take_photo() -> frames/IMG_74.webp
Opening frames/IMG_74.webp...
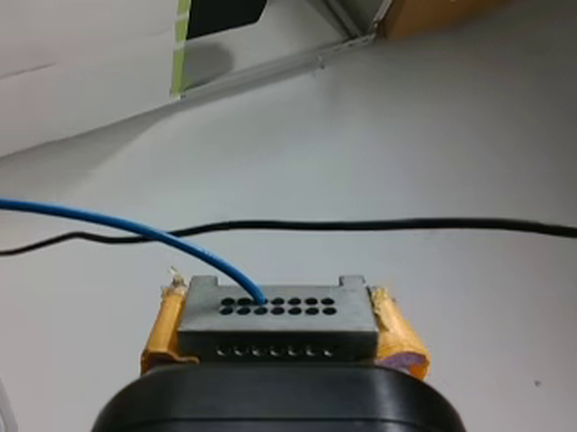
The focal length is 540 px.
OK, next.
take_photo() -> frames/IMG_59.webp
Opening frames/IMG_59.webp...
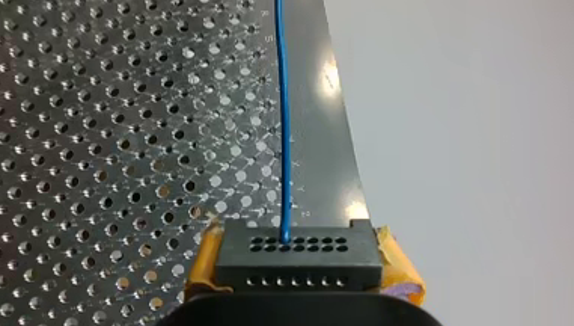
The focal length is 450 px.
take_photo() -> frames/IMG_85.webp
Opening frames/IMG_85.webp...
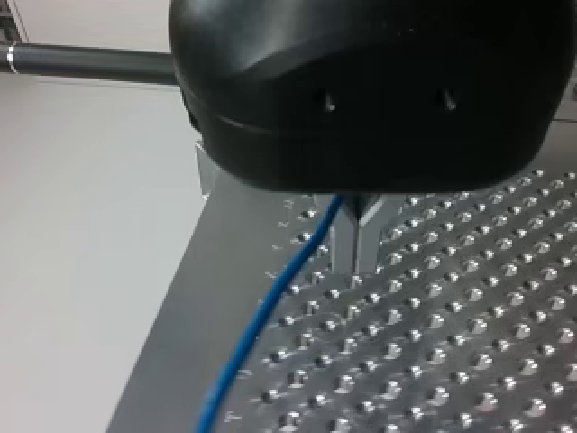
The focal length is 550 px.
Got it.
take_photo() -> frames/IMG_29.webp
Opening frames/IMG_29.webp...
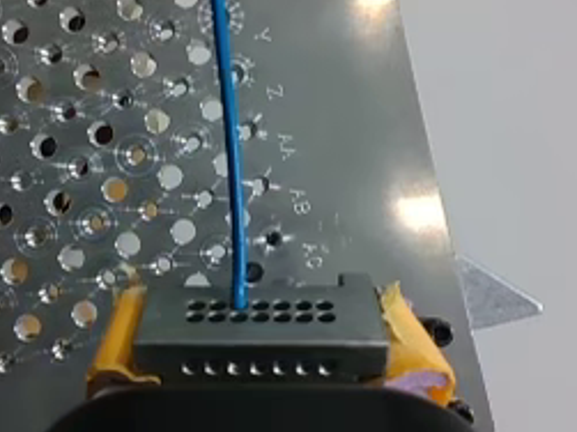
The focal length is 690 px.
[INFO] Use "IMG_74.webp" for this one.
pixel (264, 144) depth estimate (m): 1.31
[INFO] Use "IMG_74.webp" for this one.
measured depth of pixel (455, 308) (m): 1.23
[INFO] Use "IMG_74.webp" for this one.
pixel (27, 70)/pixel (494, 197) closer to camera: pixel (27, 70)
